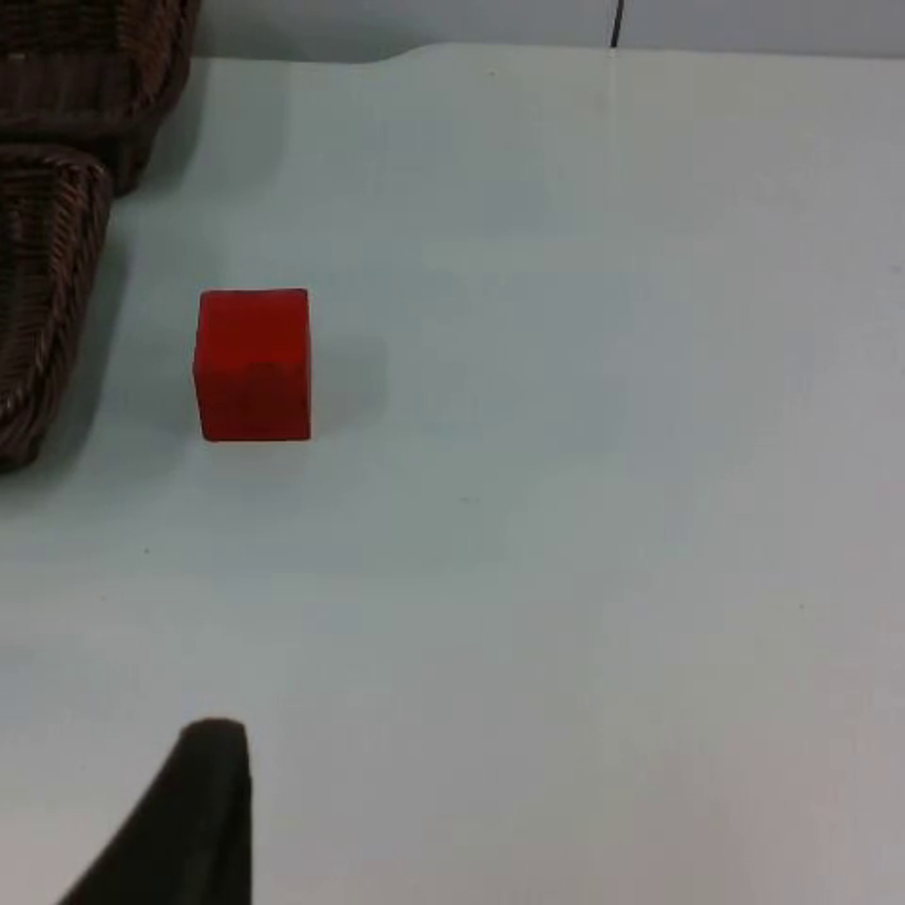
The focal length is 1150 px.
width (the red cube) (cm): 4.8
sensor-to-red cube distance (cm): 49.3
